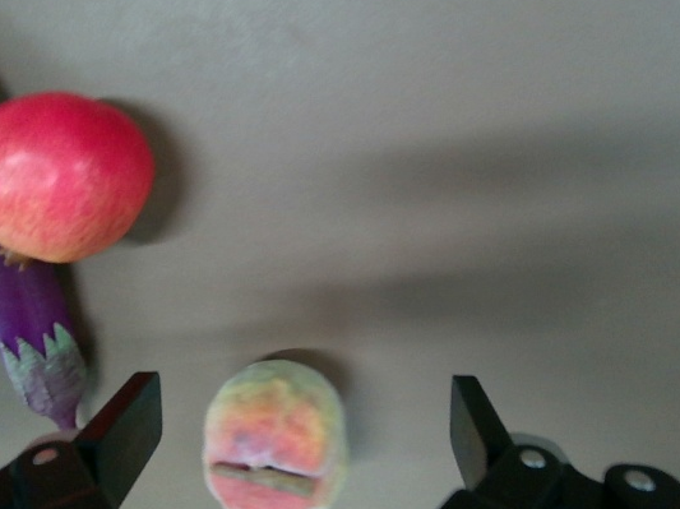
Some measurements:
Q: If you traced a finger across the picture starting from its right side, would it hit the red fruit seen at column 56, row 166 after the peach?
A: yes
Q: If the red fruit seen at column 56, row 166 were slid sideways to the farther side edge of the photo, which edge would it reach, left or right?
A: right
